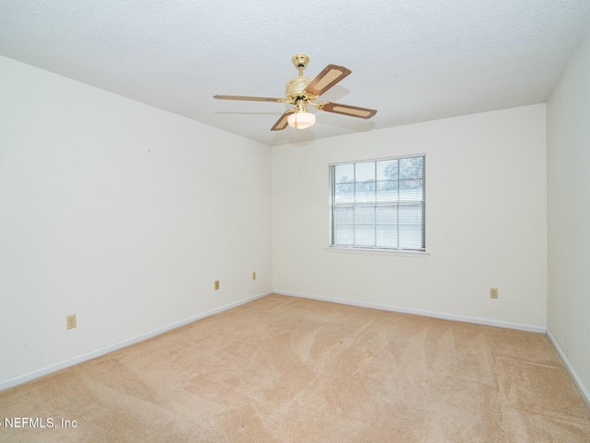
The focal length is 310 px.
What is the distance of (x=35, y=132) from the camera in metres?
2.44

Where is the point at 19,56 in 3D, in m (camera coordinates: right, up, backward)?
(-2.04, 1.22, -2.27)

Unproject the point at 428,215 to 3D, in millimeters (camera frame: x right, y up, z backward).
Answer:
(1688, 80, -3883)

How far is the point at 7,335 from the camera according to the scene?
229 cm

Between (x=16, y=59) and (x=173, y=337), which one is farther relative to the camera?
(x=173, y=337)

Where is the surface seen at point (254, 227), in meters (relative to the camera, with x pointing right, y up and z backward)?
(-0.63, -0.10, -4.78)

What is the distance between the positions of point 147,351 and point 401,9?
133 inches

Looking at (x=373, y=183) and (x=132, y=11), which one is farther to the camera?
(x=373, y=183)

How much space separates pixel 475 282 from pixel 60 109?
4.54 m

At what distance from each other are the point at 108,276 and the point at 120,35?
6.75 ft

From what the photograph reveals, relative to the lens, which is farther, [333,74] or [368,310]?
[368,310]

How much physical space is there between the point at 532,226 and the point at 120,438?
4.08 m

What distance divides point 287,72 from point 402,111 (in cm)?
163

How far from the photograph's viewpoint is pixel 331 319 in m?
3.83

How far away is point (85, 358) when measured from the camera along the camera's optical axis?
2.71 meters

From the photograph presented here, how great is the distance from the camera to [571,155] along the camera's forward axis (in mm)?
2421

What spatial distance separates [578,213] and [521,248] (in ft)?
4.07

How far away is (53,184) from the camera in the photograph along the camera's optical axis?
2.54 meters

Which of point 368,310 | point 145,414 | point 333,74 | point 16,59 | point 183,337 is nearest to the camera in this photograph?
point 333,74

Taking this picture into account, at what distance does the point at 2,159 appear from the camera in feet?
7.47

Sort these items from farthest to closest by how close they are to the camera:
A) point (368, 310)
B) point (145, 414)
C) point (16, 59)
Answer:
1. point (368, 310)
2. point (16, 59)
3. point (145, 414)

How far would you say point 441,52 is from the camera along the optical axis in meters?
2.23

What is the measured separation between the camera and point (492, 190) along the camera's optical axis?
3531 millimetres
